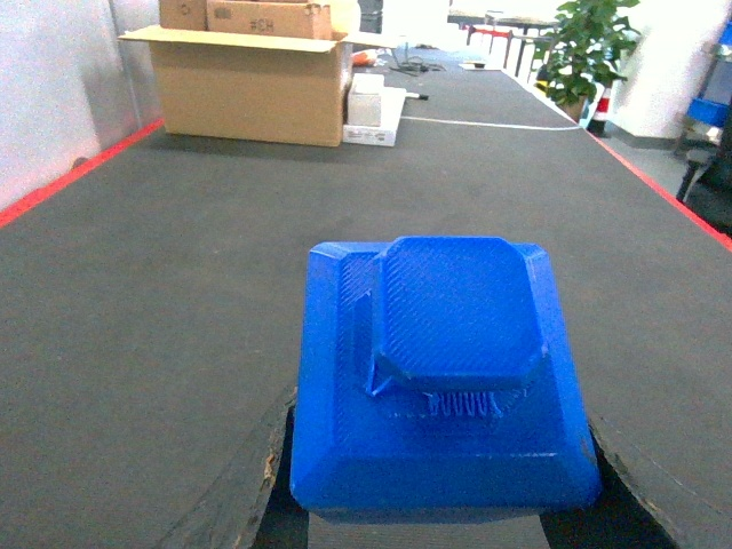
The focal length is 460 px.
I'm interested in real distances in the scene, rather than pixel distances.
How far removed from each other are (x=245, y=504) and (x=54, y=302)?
666 millimetres

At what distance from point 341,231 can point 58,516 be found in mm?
559

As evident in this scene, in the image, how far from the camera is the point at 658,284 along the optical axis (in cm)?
72.7

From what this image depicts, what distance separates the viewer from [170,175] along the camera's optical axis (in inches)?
38.53

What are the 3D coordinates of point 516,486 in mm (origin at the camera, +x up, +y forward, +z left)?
(-30, 69, -21)

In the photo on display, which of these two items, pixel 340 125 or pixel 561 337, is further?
pixel 340 125

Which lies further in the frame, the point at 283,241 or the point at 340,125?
the point at 340,125

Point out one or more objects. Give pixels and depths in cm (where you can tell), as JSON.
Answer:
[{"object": "dark grey belt", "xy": [170, 285], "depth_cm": 64.4}, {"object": "open cardboard box", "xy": [246, 73]}, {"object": "white box", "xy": [375, 108], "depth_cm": 117.2}]

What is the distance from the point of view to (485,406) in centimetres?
6.9

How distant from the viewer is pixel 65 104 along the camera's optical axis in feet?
3.119

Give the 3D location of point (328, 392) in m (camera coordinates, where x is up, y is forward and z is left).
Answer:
(-0.016, 0.071, 0.007)

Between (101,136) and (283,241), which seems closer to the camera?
(283,241)

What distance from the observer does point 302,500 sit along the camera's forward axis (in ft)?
0.223

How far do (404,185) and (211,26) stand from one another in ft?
1.954

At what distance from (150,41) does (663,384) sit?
1106 millimetres

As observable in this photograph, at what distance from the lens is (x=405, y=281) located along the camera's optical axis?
71mm

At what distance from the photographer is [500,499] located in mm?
70

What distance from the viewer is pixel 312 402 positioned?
0.071 metres
